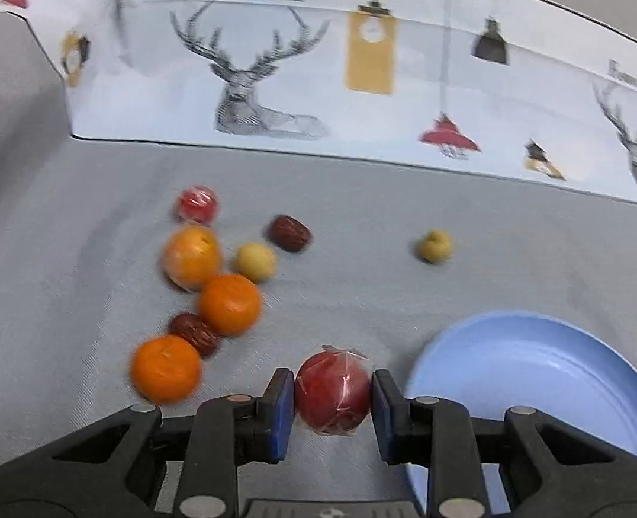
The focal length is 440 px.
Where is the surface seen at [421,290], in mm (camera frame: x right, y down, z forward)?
(76, 23, 320)

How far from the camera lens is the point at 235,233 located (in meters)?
0.331

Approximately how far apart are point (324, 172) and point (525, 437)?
1.186ft

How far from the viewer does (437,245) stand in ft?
1.114

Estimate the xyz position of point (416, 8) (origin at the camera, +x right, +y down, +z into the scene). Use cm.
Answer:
(12.3, -32.6, 49.6)

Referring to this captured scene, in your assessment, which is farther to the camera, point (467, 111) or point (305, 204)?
point (467, 111)

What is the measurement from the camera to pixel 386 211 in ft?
1.273

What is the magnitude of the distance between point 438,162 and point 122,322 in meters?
0.369

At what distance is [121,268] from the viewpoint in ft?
0.915

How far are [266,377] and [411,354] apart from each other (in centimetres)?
9.3

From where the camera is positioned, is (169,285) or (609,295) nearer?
(169,285)

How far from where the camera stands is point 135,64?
472 mm

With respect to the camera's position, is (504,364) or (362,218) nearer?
(504,364)

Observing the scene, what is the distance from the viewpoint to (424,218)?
0.389 m

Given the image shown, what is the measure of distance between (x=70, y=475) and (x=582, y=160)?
2.207 feet

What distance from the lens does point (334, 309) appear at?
29.1 centimetres

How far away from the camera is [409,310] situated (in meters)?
0.302
